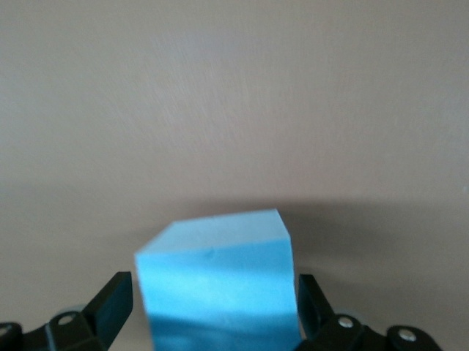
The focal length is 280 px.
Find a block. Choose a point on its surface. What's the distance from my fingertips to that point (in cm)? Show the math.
Where the fingertips would meet: pixel (217, 279), depth ≈ 16.4 cm
Block: pixel (217, 274), depth ≈ 10.7 cm
Forward = object depth - fingertip depth = 10.7 - 16.4 = -5.7 cm
Right of the fingertips ≈ 0.4 cm
Down from the fingertips ≈ -2.3 cm
Total distance = √(forward² + right² + down²) = √((-5.7)² + 0.4² + (-2.3)²) = 6.2 cm
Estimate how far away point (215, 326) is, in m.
0.109
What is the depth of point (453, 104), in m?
0.154
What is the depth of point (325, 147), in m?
0.159
